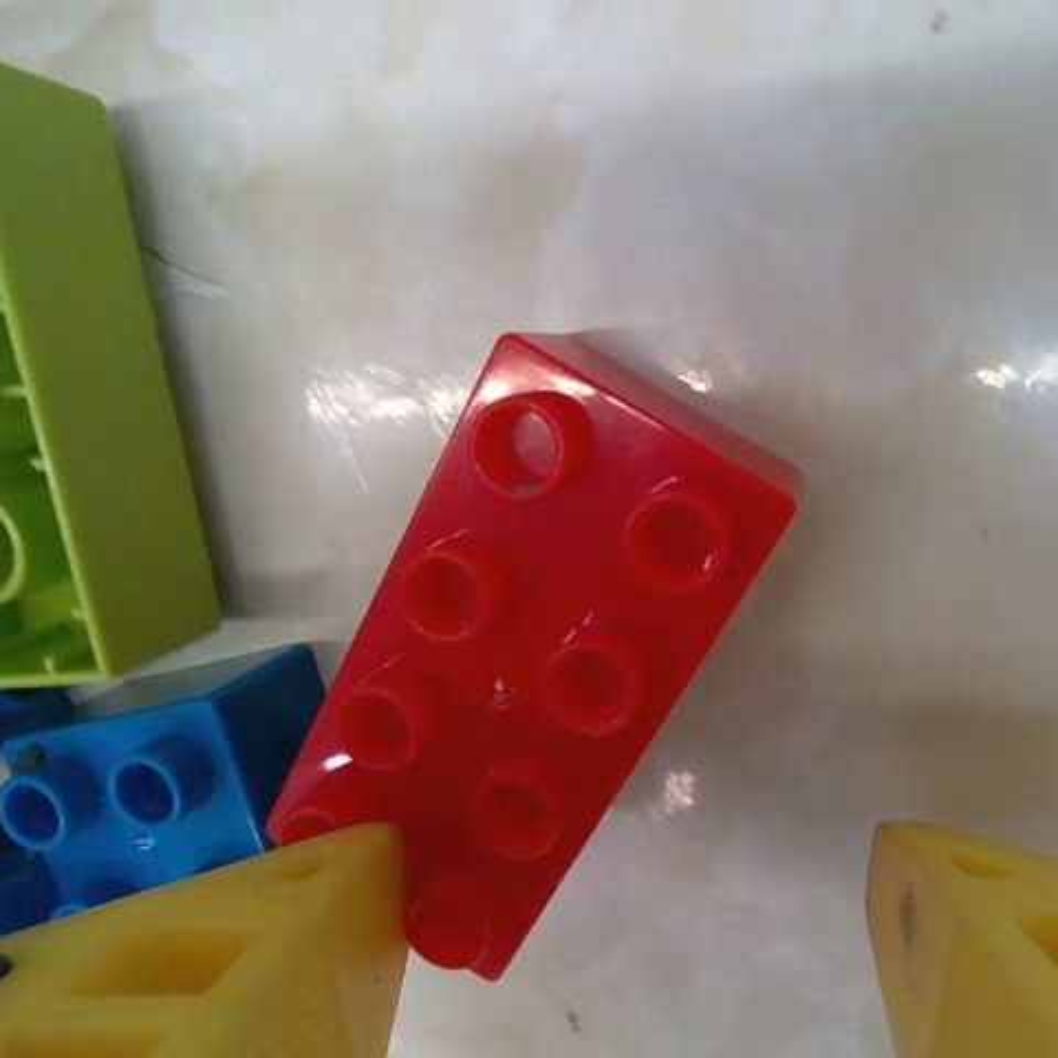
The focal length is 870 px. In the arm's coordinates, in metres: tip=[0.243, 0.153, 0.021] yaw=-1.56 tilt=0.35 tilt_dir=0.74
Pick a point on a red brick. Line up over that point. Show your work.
Red brick: pixel (536, 651)
Going straight down, the gripper lands at: (666, 803)
Gap right in the picture ≈ -0.009 m
Gap up in the picture ≈ 0.025 m
Picture right, in the arm's axes = (cos(yaw), sin(yaw)) = (cos(-1.56), sin(-1.56)) = (0.011, -1.000)
Picture up, in the arm's axes = (-sin(yaw), cos(yaw)) = (1.000, 0.011)
Move = gap right × picture right + gap up × picture up = -0.009 × (0.011, -1.000) + 0.025 × (1.000, 0.011) = (0.025, 0.009) m
Goal = tip + move = (0.243, 0.153) + (0.025, 0.009) = (0.268, 0.162) m
Length of the move = √(0.025² + 0.009²) = 0.027 m
Lined up already (within 0.02 m)? 0.027 ≥ 0.02, so no
